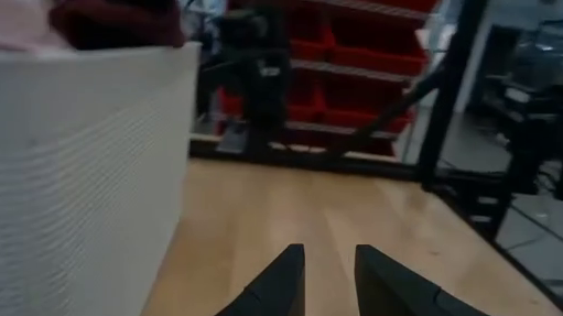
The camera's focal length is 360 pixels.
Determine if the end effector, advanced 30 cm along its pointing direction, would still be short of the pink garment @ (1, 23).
No
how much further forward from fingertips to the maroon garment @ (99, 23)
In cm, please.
About 15 cm
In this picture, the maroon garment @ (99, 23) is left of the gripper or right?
Left
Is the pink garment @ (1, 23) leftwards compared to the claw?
Yes
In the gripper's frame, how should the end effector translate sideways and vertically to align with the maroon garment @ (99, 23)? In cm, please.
13 cm to the left, 8 cm up
